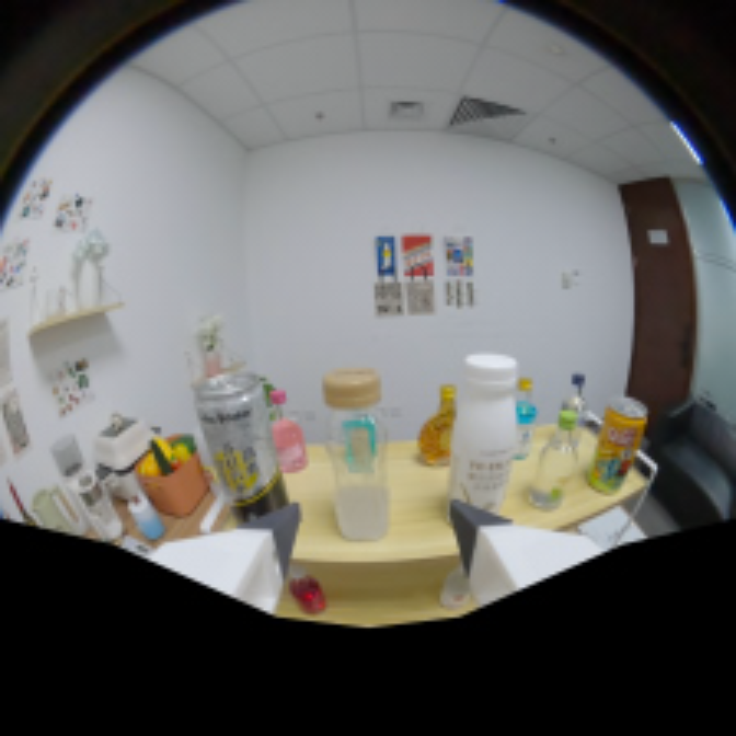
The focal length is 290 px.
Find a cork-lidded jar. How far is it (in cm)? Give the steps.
Position in the image: (356, 455)
Edges: (330, 456), (386, 453)
Size in pixels = sqrt((386 - 330)^2 + (456 - 453)^2) = 56 px
Actual size ≈ 3.9 cm
Depth = focal length * actual size / size in pixels = 290 * 3.9 / 56 = 20.2 cm
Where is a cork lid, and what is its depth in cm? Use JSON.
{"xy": [353, 389], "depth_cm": 17.8}
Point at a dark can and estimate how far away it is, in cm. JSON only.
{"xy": [231, 448], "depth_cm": 18.1}
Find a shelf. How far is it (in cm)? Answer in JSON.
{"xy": [395, 550], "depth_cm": 20.2}
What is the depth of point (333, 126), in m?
1.499
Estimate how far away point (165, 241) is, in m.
0.976
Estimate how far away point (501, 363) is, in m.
0.184
